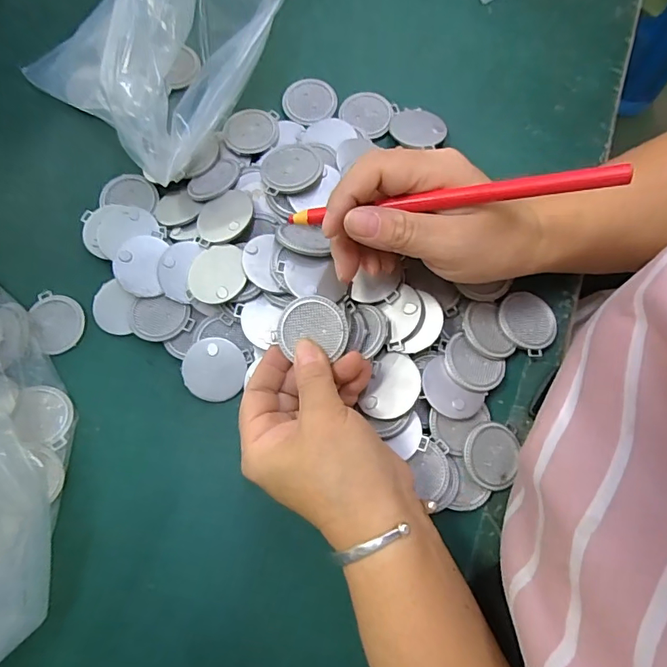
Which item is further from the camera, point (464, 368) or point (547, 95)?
point (547, 95)

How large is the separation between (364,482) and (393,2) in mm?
380

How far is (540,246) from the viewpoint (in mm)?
255

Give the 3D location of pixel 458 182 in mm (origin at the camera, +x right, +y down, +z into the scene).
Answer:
(61, -73, 225)

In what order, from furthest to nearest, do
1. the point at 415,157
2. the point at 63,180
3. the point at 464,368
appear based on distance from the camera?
the point at 63,180
the point at 464,368
the point at 415,157

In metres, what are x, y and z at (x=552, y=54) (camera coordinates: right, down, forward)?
(0.170, -0.218, 0.364)

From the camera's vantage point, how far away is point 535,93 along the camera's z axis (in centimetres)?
35.6

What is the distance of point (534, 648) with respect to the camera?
17.4 cm

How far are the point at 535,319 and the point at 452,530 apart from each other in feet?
0.475

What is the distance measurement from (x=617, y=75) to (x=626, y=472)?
0.327 metres

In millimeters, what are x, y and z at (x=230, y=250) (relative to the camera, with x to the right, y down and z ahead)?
(-66, -53, 292)

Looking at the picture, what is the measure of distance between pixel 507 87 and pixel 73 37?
1.118ft

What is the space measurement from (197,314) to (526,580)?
23.7cm

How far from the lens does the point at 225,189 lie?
311mm

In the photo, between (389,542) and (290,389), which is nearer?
(389,542)

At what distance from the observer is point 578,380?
225 millimetres

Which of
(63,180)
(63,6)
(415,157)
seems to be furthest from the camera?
(63,6)

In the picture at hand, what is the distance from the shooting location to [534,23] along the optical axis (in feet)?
1.221

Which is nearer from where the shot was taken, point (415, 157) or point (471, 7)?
point (415, 157)

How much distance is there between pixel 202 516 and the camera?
27.9 centimetres

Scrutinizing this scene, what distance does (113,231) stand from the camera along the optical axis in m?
0.308

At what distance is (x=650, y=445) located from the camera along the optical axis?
0.178m

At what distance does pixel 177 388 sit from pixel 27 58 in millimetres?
296
